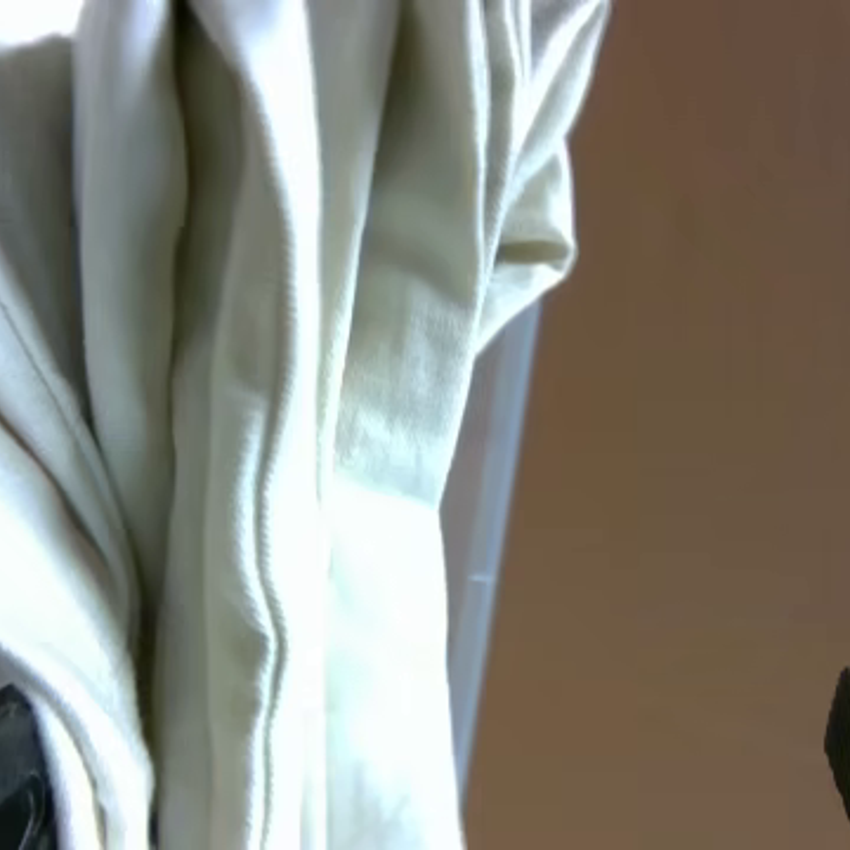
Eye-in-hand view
**Question:** How far does the TCP still need to travel forward to reach the level of the cloth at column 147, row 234? Tell me briefly.
**Answer:** Around 0.037 m to go.

**Question:** Do we move right or left to line up with the cloth? Tell me briefly.
**Answer:** Going by the photo, left.

**Question:** how about the cloth, up or down from the tool axis in the gripper cam? Tell me briefly.
**Answer:** Shift up.

